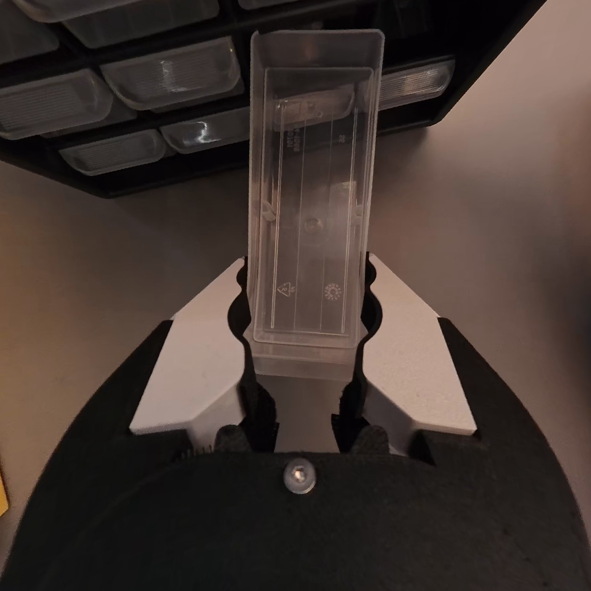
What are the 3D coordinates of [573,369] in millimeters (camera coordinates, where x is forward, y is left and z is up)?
(217, -225, -59)

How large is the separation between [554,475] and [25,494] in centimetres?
35.3

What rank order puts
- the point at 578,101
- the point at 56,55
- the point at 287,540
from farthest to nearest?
the point at 578,101
the point at 56,55
the point at 287,540

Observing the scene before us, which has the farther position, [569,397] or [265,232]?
[569,397]

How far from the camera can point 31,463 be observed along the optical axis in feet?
0.799

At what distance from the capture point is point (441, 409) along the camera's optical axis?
6.5 cm

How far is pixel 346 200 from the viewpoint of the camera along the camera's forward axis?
0.466ft

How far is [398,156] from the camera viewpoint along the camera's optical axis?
0.211 meters

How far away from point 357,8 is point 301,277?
117mm

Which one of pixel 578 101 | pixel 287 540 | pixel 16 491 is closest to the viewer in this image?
pixel 287 540

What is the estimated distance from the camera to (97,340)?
0.233 meters

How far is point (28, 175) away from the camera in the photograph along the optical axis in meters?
0.225

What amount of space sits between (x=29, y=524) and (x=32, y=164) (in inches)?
6.84

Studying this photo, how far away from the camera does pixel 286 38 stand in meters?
0.110

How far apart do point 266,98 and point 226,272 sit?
8.6 centimetres

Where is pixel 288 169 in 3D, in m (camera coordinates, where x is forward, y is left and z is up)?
(0.142, 0.003, 0.066)

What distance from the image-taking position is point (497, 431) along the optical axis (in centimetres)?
6.0

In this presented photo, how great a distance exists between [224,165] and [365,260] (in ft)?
0.452

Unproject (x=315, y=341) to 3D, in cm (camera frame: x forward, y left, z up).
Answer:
(14.4, -1.1, -2.3)

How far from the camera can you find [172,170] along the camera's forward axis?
0.658ft

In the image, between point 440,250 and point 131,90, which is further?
point 440,250

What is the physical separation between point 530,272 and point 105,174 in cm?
32.9

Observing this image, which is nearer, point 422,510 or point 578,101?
point 422,510
